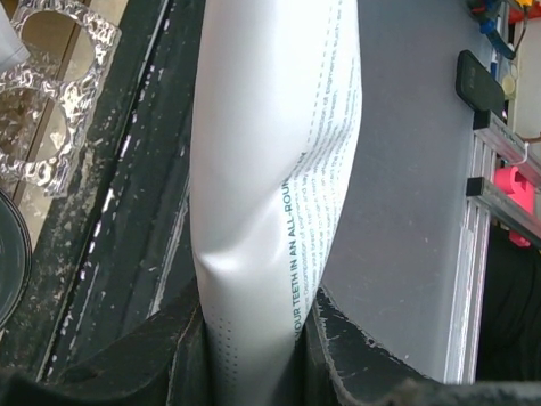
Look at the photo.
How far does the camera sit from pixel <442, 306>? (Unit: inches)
26.2 in

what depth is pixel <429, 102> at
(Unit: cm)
67.7 cm

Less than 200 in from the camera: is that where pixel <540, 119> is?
Yes

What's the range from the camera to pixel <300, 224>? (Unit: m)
0.094 m

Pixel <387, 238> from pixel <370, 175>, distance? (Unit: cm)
8.1 cm

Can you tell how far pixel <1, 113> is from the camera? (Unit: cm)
23.6 cm

